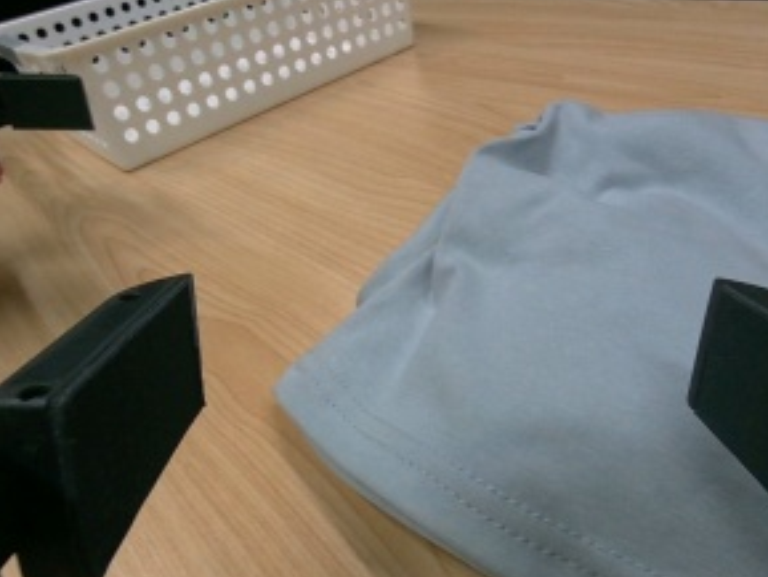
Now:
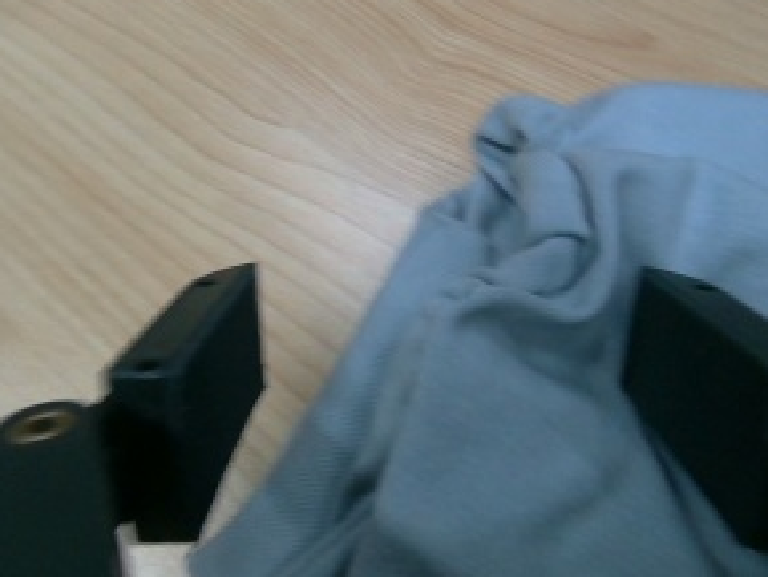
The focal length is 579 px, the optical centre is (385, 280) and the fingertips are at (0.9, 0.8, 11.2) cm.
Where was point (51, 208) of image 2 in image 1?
[279, 214]
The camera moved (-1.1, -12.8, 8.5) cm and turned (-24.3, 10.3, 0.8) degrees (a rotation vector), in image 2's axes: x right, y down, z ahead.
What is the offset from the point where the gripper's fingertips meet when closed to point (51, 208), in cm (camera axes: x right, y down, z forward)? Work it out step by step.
Same point in image 1: (279, 214)
Lens distortion: small
Without the rotation = (279, 214) rotated by (24.3, -10.3, -0.8) degrees = (134, -76)
Disparity in y = -76 - 208 = -284 px
Pixels from centre = -76 - 280 = -356 px
Depth = (focal length * move down - pixels from centre * move ahead) / disparity = (579 * (-12.8) - (-356) * 8.5) / (-284) = (-7411.2 - (-3026)) / (-284) = -4385.2 / (-284) = 15.4 cm
Right of the camera = (x - centre x) * depth / focal length = (51 - 385) * 15.4 / 579 = -8.9 cm
Down from the camera = (y - centre y) * depth / focal length = (208 - 280) * 15.4 / 579 = -1.9 cm
Offset = (right, down, depth) - fingertips = (-8.9, -1.9, 15.4) - (0.9, 0.8, 11.2) = (-9.8, -2.7, 4.2) cm
Is that point where the fingertips would close? no
